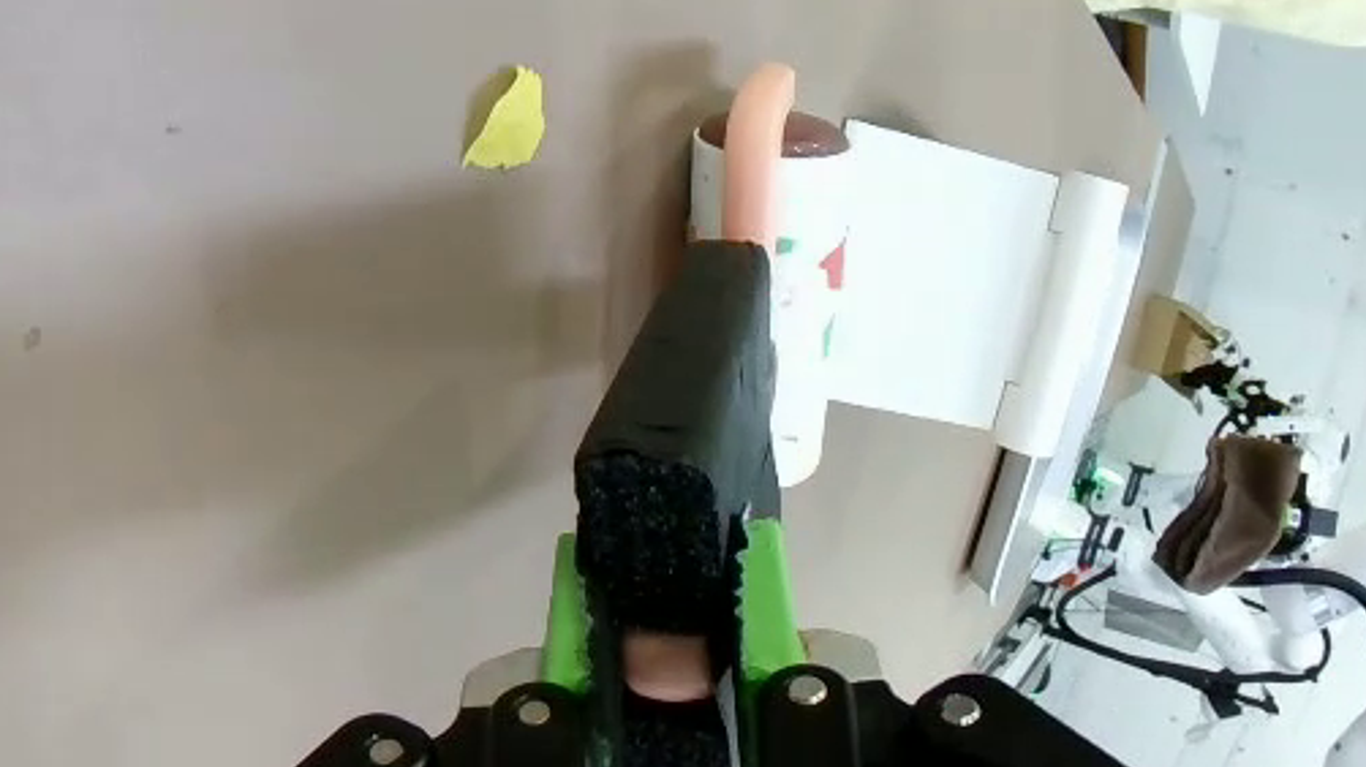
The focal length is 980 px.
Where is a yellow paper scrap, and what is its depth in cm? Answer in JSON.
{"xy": [502, 118], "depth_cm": 20.5}
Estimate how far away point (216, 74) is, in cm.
14.8
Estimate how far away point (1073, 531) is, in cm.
204.8
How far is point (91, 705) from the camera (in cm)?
15.8
